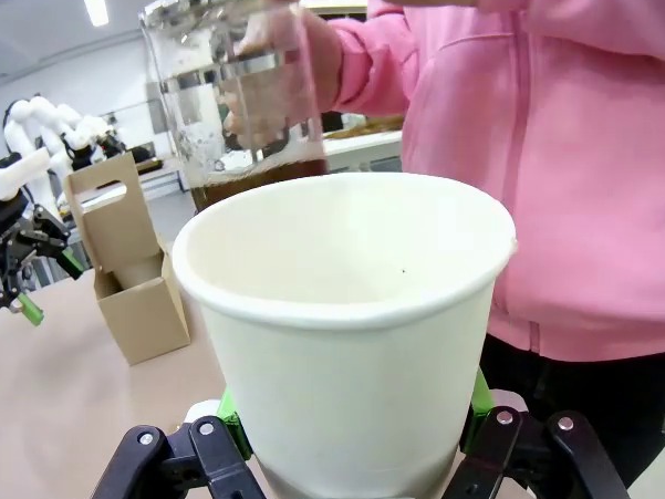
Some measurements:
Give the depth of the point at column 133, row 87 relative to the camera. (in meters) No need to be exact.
I'd estimate 5.22 meters.

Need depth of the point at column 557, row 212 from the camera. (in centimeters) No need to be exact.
I'd estimate 23 centimeters.

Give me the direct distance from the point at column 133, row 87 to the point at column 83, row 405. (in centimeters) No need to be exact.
Somewhere around 616 centimeters.

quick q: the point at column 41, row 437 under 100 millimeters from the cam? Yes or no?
no

